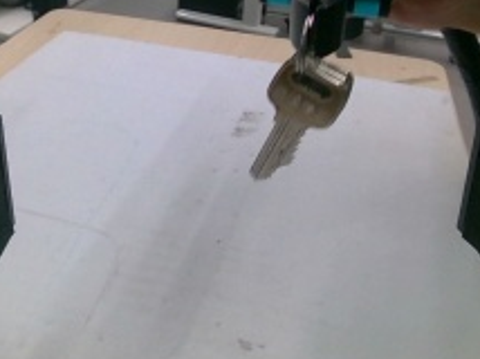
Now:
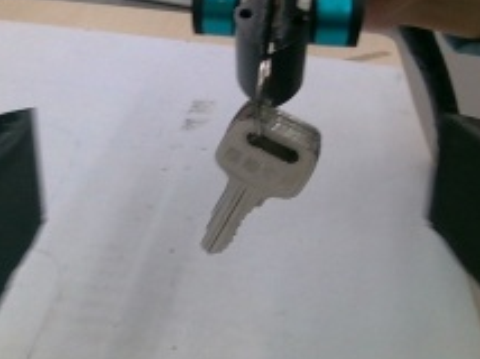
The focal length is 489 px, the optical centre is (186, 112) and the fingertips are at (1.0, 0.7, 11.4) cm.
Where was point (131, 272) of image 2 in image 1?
[180, 257]
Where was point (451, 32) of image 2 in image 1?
out of view
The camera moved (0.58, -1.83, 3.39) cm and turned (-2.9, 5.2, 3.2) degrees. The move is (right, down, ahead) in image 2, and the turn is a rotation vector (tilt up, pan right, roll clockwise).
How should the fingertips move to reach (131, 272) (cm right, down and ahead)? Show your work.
In image 1: (180, 257)
Lens distortion: small
Without the rotation = (180, 257) rotated by (2.9, -5.2, -3.2) degrees = (143, 232)
Disparity in y = 232 - 272 = -40 px
Pixels from centre = 232 - 112 = 120 px
Depth = (focal length × move down - pixels from centre × move ahead) / disparity = (489 × (-1.83) - 120 × 3.39) / (-40) = (-894.87 - 406.8) / (-40) = -1301.67 / (-40) = 32.5 cm
Right of the camera = (x - centre x) × depth / focal length = (131 - 186) × 32.5 / 489 = -3.7 cm
Down from the camera = (y - centre y) × depth / focal length = (272 - 112) × 32.5 / 489 = 10.6 cm
Offset = (right, down, depth) - fingertips = (-3.7, 10.6, 32.5) - (1.0, 0.7, 11.4) = (-4.7, 9.9, 21.1) cm
Would the fingertips close on that exact spot? no
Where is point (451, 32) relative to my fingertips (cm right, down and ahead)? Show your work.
In image 1: out of view, so can't triangulate
Estimated depth ≈ 26.0 cm
Right of the camera ≈ 14.3 cm
Down from the camera ≈ -4.3 cm
Offset = (right, down, depth) - fingertips = (14.3, -4.3, 26.0) - (1.0, 0.7, 11.4) = (13.3, -5.0, 14.6) cm
Would the fingertips close on that exact spot? no
